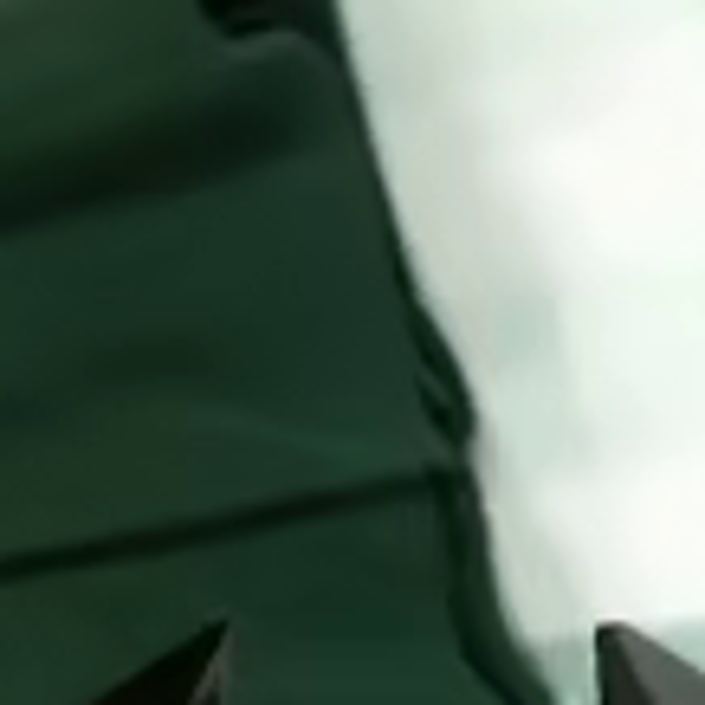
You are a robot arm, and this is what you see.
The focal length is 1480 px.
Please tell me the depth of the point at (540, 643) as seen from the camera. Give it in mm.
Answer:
320
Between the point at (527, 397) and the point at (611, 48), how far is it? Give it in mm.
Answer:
73
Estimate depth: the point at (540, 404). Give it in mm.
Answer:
300
